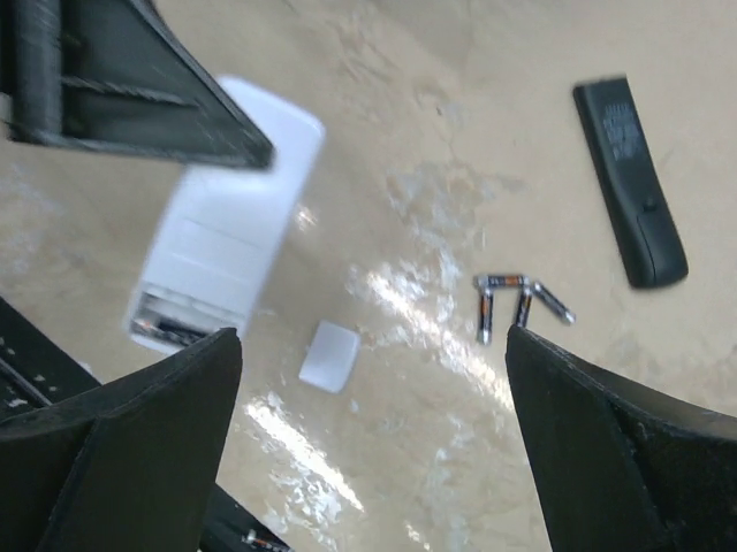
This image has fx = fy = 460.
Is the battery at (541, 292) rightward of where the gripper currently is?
Yes
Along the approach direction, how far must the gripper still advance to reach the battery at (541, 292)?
5.6in
